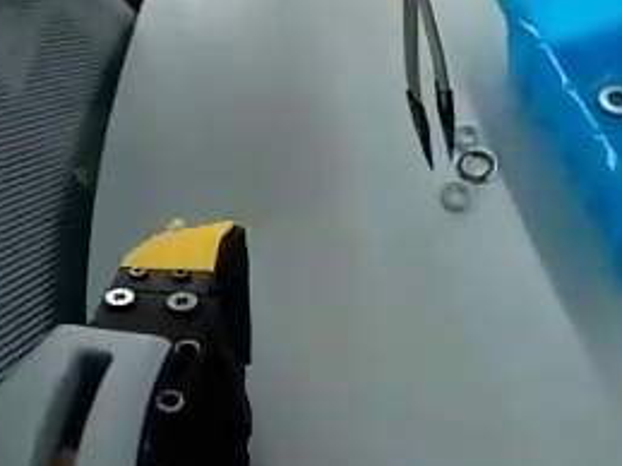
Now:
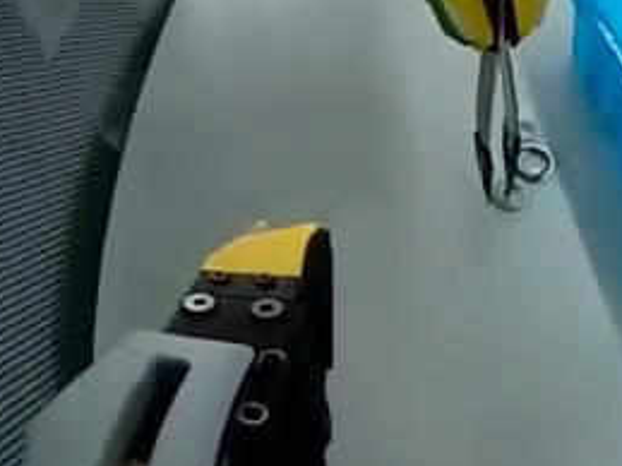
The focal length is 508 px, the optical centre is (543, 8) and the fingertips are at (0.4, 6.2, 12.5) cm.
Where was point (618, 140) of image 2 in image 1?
[555, 138]
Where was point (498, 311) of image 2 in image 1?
[449, 304]
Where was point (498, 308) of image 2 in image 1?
[448, 302]
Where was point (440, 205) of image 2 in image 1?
[384, 209]
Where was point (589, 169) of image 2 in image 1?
[530, 167]
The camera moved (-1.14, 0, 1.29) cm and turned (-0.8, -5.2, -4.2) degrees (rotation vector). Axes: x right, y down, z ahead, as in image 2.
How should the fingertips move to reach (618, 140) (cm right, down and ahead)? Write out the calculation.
In image 1: (555, 138)
Lens distortion: too large to triangulate
Estimated depth ~ 21.6 cm
Right of the camera ~ 3.3 cm
Down from the camera ~ 5.8 cm
Offset = (right, down, depth) - fingertips = (3.3, 5.8, 21.6) - (0.4, 6.2, 12.5) = (2.9, -0.4, 9.1) cm
Between the fingers? no
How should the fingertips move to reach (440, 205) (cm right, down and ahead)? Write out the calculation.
In image 1: (384, 209)
Lens distortion: too large to triangulate
Estimated depth ~ 19.7 cm
Right of the camera ~ -4.3 cm
Down from the camera ~ 8.2 cm
Offset = (right, down, depth) - fingertips = (-4.3, 8.2, 19.7) - (0.4, 6.2, 12.5) = (-4.7, 2.0, 7.2) cm
Between the fingers? no
